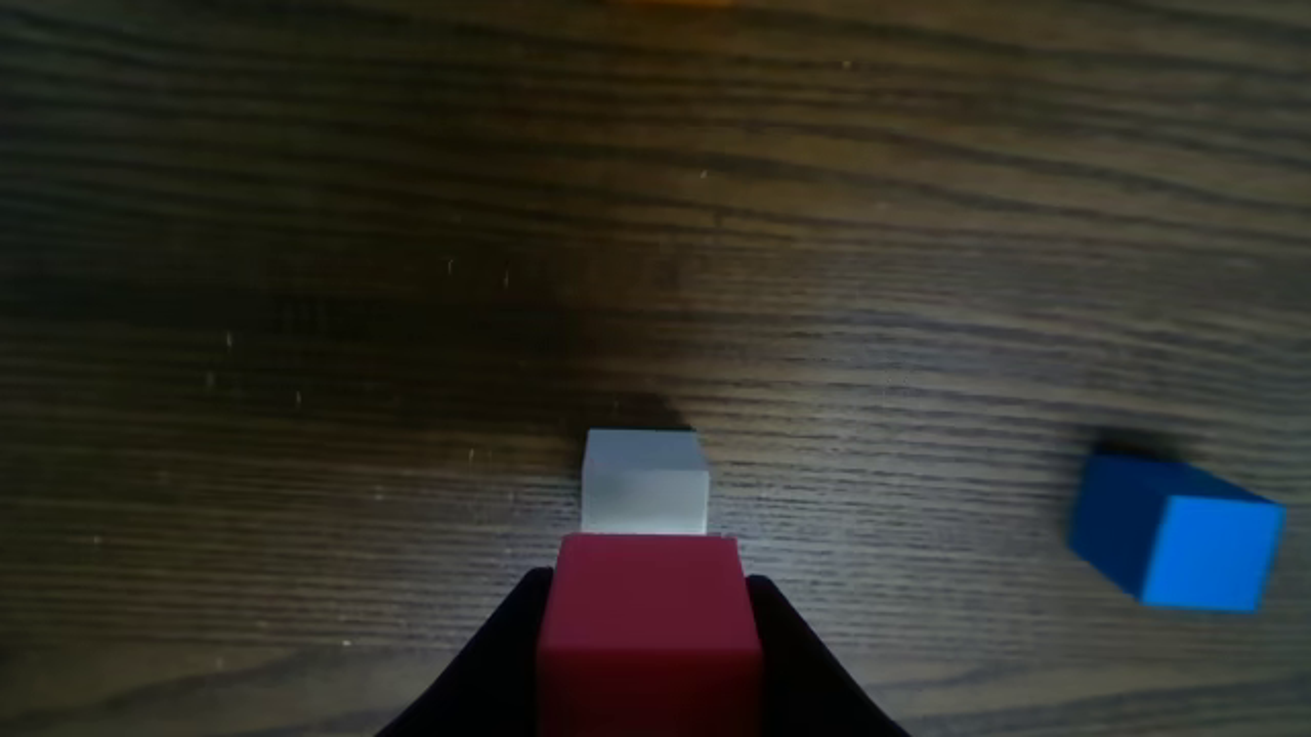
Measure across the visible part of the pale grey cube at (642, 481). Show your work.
Physical span ≈ 2.5 cm
Endpoints: (582, 480), (709, 483)
Span in the image = √((709 - 582)² + (483 - 480)²) = 127 px
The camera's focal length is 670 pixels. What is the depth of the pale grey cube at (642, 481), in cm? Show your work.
Distance = focal length · physical span / span in the image = 670 · 2.5 / 127 = 13.2 cm
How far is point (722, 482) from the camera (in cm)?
16.3
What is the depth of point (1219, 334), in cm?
15.9
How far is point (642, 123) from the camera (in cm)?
14.5
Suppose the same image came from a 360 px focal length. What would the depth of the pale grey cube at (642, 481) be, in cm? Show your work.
Distance = focal length · physical span / span in the image = 360 · 2.5 / 127 = 7.1 cm
